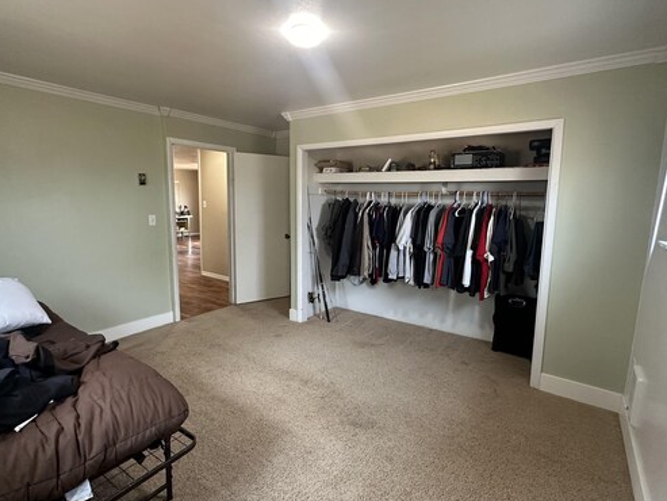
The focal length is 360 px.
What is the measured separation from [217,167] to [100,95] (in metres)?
2.35

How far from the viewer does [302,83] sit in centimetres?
278

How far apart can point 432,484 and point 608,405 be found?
1.52m

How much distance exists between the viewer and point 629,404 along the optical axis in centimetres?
216

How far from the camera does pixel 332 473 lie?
1841 mm

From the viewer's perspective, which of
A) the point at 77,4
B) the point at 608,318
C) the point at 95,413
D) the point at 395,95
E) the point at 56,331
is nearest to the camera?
the point at 95,413

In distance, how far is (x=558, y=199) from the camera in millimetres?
2446

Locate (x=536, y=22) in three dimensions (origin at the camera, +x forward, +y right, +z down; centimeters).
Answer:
(178, 100, -113)

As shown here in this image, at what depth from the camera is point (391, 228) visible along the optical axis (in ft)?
11.4

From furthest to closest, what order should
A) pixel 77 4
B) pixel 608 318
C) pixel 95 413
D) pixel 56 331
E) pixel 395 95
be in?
pixel 395 95 → pixel 608 318 → pixel 56 331 → pixel 77 4 → pixel 95 413

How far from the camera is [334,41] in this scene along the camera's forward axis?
2021 millimetres

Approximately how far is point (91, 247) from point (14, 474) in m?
2.57

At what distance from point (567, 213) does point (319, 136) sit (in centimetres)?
222

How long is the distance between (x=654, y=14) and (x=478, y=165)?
139cm

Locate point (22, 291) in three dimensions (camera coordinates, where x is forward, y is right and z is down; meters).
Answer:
(2.16, -1.87, 0.25)

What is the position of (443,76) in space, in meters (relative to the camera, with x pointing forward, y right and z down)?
(2.54, 0.77, -1.23)

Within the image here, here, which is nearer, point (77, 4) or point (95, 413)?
point (95, 413)

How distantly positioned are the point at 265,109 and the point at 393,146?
1359 mm

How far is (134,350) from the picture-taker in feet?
10.5

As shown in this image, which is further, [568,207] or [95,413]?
[568,207]

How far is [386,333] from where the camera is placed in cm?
367

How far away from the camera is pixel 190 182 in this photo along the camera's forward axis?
35.7 feet

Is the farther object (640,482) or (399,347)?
(399,347)
